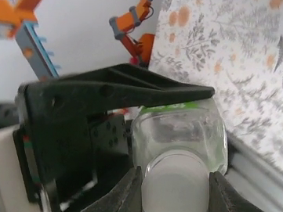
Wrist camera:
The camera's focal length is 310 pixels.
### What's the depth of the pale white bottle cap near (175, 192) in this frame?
0.137 m

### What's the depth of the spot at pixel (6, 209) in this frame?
0.175 m

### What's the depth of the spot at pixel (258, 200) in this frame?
0.441 m

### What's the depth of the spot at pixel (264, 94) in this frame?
0.437 m

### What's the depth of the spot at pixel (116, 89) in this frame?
0.198 m

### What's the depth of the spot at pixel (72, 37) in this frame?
0.738 m

